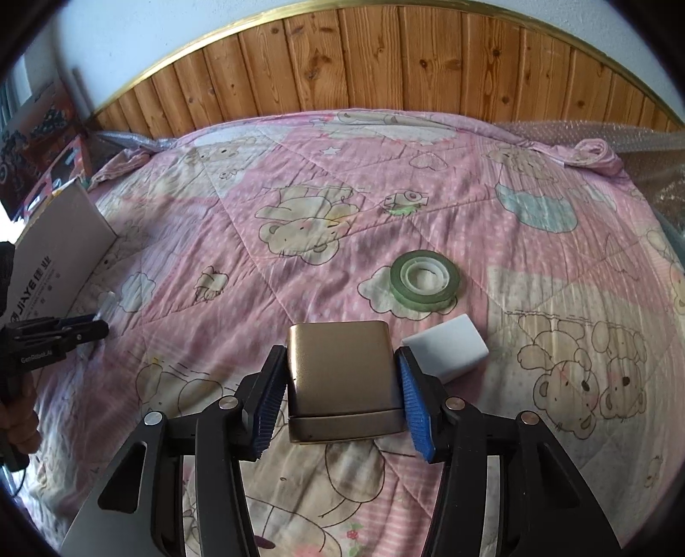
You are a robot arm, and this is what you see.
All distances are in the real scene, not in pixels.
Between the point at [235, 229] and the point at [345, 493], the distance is 9.4 inches.
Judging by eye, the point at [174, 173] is 14.8 inches from the camera.
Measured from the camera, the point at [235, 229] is 9.6 inches away.
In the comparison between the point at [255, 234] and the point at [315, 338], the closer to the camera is the point at [315, 338].
